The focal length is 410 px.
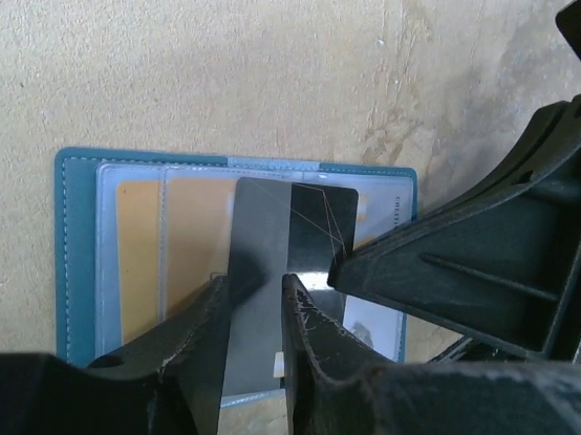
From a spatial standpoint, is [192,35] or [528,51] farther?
[528,51]

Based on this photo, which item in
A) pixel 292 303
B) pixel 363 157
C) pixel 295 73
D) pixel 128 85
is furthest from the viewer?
pixel 363 157

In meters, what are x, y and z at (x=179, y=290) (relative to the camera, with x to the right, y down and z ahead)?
(-0.041, 0.027, 0.150)

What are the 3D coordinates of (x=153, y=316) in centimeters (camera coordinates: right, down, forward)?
(-5.0, 3.6, 14.7)

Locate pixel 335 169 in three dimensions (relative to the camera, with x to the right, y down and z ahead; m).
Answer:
(0.019, -0.021, 0.181)

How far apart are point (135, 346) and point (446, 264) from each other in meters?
0.121

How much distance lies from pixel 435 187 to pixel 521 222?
67mm

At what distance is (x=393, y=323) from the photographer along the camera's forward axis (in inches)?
8.38

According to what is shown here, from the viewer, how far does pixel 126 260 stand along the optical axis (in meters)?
0.140

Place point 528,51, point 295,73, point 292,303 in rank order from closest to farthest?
point 292,303
point 295,73
point 528,51

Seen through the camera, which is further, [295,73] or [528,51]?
[528,51]

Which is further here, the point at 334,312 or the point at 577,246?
the point at 334,312

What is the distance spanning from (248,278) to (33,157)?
0.084 m

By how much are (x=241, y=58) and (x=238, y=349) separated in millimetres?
112

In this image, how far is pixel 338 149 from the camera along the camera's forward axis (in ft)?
0.601

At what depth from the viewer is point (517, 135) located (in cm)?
25.5

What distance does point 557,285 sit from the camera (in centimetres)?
14.8

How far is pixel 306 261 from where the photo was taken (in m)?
0.170

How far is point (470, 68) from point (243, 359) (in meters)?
0.190

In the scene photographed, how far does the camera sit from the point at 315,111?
0.174 metres

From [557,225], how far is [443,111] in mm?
87

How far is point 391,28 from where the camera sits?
191mm

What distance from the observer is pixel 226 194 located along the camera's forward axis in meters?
0.154
